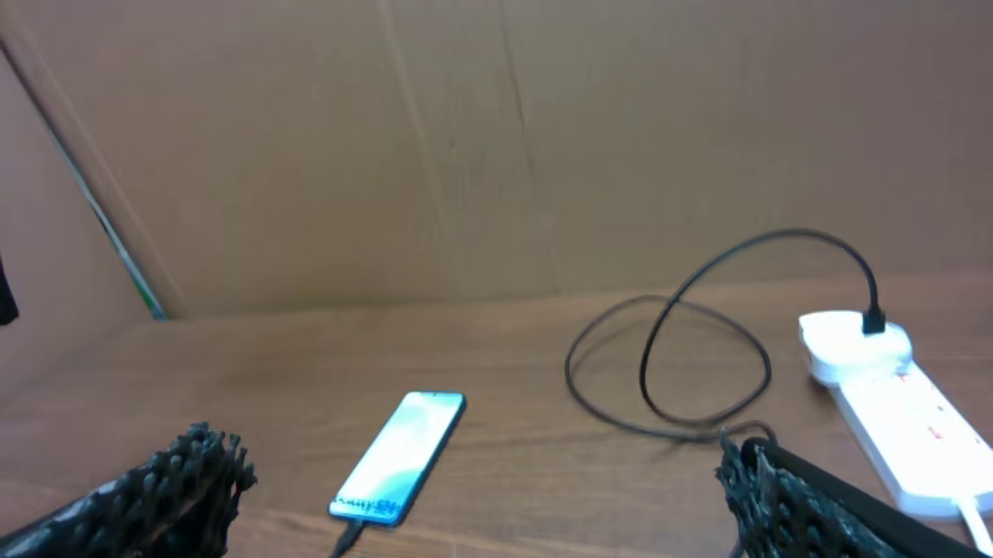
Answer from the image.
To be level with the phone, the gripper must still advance 29 centimetres.
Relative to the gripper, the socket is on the right.
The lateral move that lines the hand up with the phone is 9 centimetres to the left.
